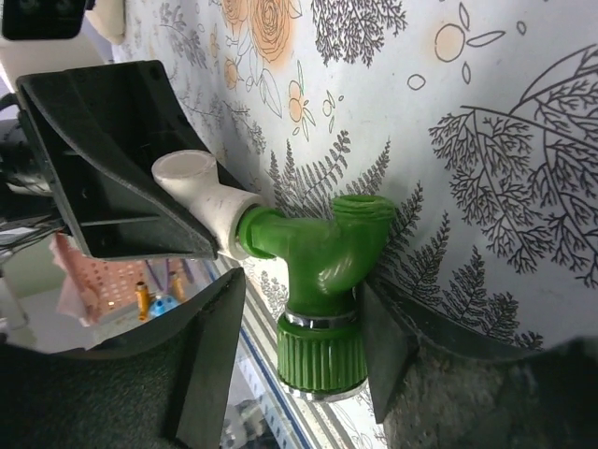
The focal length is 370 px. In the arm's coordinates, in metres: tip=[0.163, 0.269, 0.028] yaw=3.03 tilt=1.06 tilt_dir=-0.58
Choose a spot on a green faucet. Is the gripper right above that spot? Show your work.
Green faucet: pixel (322, 257)
Where the gripper would land: (300, 274)
Gap right in the picture ≈ 0.017 m
Gap up in the picture ≈ 0.017 m
Picture right, in the arm's axes = (cos(yaw), sin(yaw)) = (cos(3.03), sin(3.03)) = (-0.994, 0.111)
Picture up, in the arm's axes = (-sin(yaw), cos(yaw)) = (-0.111, -0.994)
Move = gap right × picture right + gap up × picture up = 0.017 × (-0.994, 0.111) + 0.017 × (-0.111, -0.994) = (-0.019, -0.015) m
New position = tip + move = (0.163, 0.269) + (-0.019, -0.015) = (0.144, 0.254) m
Distance to move = √((-0.019)² + (-0.015)²) = 0.024 m
Lined up (within 0.02 m)? 0.024 ≥ 0.02, so no
